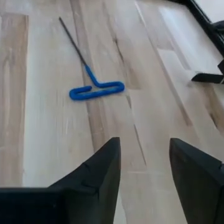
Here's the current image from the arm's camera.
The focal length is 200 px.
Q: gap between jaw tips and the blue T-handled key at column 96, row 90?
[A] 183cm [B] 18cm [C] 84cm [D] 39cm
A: B
